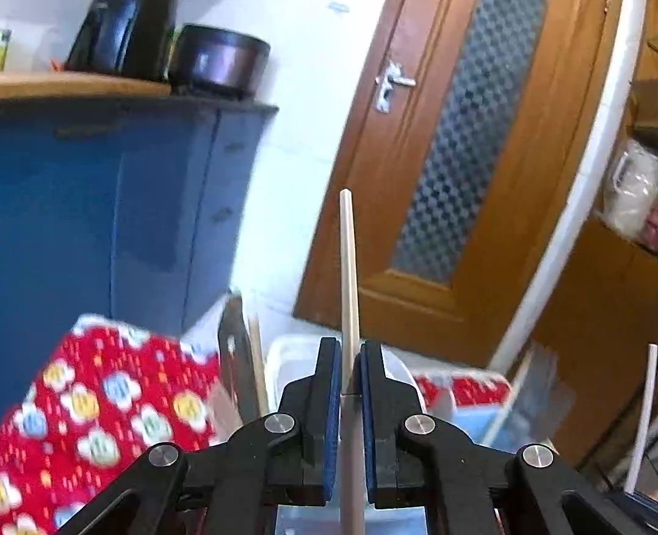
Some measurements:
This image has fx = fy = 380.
So how much further back is the point at (240, 170) than the point at (227, 85), then?

24 cm.

What's the z-distance of the point at (464, 112) from the camera?

117 cm.

Depth to the point at (509, 149), please.

118 cm.

Would the point at (495, 502) be more than 11 cm from the camera in this shot? True or false?

False.

What distance is the point at (155, 222) from the camera at?

83 cm.

Say the depth of the point at (483, 163).

122 cm.

